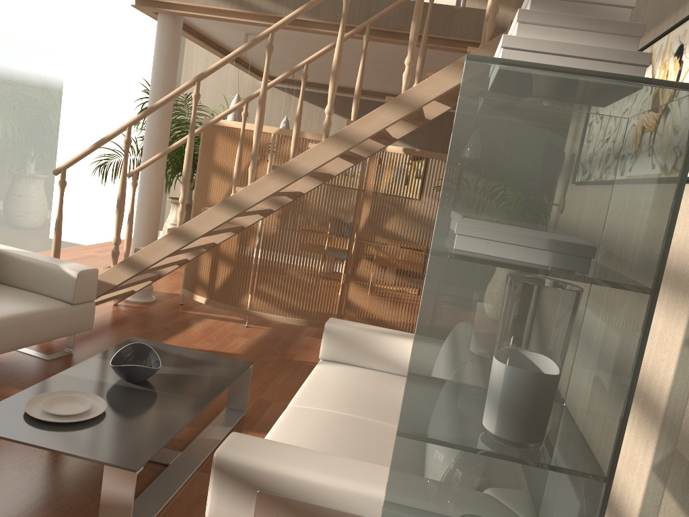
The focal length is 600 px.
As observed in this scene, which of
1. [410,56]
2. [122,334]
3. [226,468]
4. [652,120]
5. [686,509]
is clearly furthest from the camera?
[122,334]

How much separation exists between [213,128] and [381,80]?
2.60 m

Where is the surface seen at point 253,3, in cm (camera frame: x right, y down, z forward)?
(-70, -196, 459)

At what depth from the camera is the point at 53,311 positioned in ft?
11.0

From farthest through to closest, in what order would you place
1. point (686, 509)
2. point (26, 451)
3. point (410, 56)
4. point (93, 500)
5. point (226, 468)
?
point (410, 56) → point (26, 451) → point (93, 500) → point (226, 468) → point (686, 509)

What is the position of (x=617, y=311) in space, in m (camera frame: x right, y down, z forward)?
(0.43, 0.08, 0.94)

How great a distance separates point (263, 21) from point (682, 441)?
13.9 ft

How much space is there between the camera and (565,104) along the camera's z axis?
0.92 m

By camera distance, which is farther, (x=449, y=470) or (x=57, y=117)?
(x=57, y=117)

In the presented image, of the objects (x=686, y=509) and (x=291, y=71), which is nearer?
(x=686, y=509)

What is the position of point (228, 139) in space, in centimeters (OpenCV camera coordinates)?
(-95, -97, 487)

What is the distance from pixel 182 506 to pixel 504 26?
3.76m

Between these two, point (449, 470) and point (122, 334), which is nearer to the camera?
point (449, 470)

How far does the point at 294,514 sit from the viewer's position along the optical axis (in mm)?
1615

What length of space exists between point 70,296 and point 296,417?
181 centimetres

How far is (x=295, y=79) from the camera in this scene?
7954 mm

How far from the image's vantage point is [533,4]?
38.9 inches

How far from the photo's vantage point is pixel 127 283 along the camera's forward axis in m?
4.35

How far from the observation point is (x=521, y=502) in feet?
3.29

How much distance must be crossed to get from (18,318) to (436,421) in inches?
111

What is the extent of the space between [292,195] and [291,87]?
4182 mm

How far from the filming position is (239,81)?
8.21 metres

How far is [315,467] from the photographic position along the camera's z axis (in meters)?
1.65
